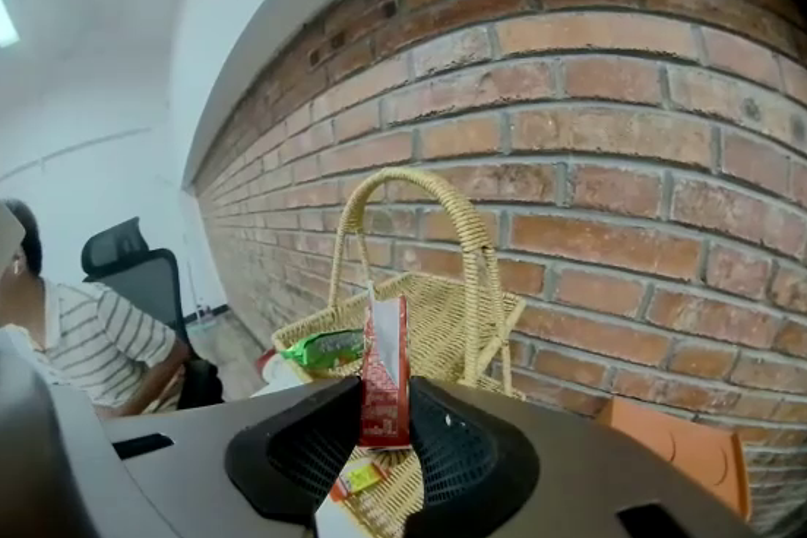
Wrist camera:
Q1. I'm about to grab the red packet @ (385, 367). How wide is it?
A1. 0.9 inches.

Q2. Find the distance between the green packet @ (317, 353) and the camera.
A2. 5.7 inches.

